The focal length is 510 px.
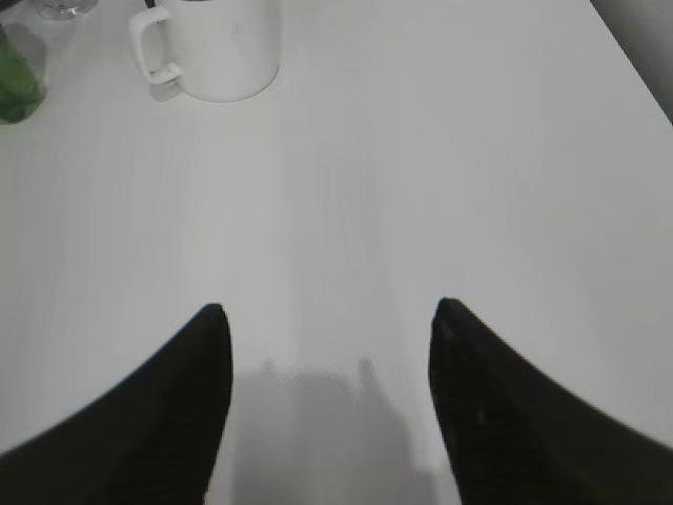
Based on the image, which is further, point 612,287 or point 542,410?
point 612,287

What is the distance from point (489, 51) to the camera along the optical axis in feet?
1.439

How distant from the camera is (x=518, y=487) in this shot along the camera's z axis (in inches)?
2.94

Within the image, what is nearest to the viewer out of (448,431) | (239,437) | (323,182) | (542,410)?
(542,410)

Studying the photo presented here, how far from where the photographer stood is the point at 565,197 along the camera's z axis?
345mm

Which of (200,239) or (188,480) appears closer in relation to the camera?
(188,480)

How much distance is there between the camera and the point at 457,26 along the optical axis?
18.08 inches

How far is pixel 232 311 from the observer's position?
0.297m

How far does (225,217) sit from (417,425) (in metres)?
0.174

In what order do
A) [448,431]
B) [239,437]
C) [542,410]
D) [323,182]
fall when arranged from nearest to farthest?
[542,410] → [448,431] → [239,437] → [323,182]

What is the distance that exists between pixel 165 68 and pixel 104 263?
0.514ft

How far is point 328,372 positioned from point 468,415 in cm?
18.9

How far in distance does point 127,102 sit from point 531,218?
1.014 feet

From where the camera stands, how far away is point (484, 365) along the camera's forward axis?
0.089 meters

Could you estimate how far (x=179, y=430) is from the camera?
8.5cm

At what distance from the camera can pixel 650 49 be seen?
0.462m

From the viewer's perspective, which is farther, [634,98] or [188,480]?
[634,98]

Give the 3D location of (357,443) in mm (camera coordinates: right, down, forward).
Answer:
(9, 103, 255)

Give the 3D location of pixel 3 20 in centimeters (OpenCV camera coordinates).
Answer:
(-30.1, -19.1, 46.5)

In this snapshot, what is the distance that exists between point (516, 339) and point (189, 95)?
0.976ft

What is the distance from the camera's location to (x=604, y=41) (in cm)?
44.4

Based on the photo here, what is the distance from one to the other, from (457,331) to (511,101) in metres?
0.342

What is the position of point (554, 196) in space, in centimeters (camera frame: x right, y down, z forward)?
(14.4, -2.5, 34.6)
